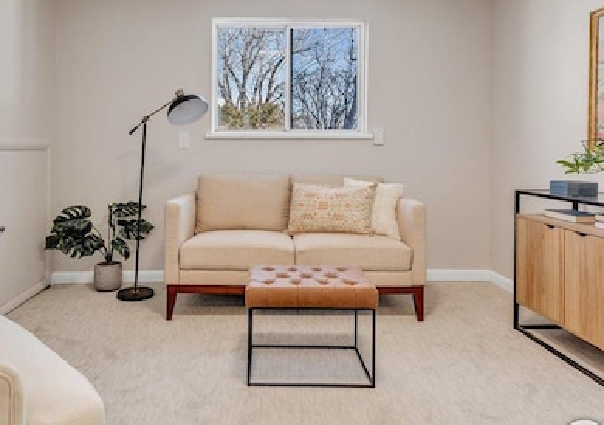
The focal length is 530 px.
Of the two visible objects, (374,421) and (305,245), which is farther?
(305,245)

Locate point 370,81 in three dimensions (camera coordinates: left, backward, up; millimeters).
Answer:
(-544, -4240, 1051)

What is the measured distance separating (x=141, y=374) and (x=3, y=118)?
187 centimetres

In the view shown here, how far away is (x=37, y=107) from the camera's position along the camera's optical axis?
12.1 ft

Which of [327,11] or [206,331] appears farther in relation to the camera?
[327,11]

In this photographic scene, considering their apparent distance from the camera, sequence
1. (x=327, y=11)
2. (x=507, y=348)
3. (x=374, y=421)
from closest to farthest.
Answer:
(x=374, y=421)
(x=507, y=348)
(x=327, y=11)

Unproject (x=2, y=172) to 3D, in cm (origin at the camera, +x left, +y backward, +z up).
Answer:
(187, -316, 24)

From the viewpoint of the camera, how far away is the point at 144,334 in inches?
118

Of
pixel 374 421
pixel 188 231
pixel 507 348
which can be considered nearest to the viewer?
pixel 374 421

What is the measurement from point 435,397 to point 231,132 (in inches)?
101

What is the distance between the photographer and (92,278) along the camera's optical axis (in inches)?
163

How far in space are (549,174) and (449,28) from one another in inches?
57.0

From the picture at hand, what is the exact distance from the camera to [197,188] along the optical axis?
4.02 m

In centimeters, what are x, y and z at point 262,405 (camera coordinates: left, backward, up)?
(17, -220, -77)

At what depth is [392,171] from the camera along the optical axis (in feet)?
14.1

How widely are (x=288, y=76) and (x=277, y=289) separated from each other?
236 centimetres

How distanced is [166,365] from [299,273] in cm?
78

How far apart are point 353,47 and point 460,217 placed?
1.62 metres

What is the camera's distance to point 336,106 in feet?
14.2

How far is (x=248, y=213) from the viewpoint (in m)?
3.85

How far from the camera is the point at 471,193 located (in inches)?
173

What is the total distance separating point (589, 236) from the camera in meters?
2.60

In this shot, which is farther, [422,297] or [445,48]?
[445,48]
